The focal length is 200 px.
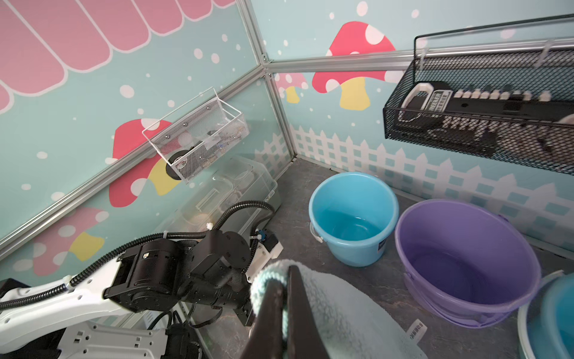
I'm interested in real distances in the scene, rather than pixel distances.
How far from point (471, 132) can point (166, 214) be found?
0.855 m

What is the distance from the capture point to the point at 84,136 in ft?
1.706

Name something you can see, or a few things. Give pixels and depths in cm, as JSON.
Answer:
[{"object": "purple bucket", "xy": [465, 249], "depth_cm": 48.0}, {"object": "blue bucket", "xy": [354, 217], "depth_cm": 66.4}]

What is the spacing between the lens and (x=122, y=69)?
1.754 feet

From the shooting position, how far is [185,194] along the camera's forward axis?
29.68 inches

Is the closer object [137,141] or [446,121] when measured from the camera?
[446,121]

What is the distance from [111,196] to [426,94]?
873 mm

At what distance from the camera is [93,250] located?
60.2 centimetres

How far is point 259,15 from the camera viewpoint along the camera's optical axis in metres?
0.711

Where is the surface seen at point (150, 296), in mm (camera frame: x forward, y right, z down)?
(260, -171, 147)

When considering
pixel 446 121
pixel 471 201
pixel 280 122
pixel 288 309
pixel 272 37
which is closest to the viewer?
pixel 288 309

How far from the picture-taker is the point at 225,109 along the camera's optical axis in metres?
0.736

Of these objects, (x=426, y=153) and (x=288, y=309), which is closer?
(x=288, y=309)

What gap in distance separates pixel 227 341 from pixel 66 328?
1.172ft

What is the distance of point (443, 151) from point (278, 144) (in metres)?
0.662

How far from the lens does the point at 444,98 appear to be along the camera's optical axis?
39.7cm

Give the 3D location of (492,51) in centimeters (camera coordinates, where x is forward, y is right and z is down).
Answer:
(35.8, 37.5, -20.4)

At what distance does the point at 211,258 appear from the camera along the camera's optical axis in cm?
26.8
